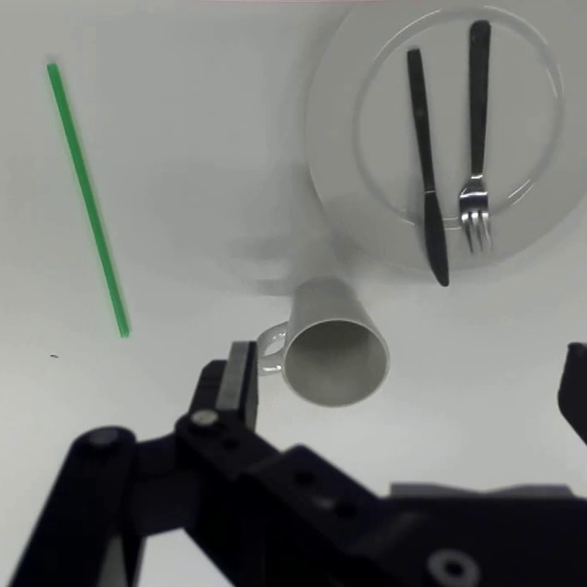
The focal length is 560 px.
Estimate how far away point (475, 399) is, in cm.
59.4
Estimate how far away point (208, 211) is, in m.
0.497
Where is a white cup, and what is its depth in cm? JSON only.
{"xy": [328, 359], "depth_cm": 50.2}
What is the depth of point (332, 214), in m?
0.474
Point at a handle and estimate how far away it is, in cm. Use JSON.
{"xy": [270, 361], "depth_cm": 48.5}
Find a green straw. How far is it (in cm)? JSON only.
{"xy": [53, 68], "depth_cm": 44.2}
